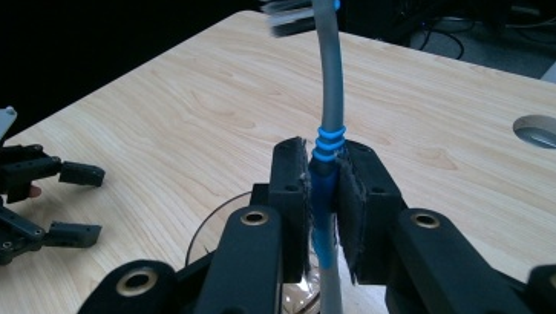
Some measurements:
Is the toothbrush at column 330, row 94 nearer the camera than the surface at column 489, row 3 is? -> yes
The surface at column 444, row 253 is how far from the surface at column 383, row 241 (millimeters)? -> 18mm
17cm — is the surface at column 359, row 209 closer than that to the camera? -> yes
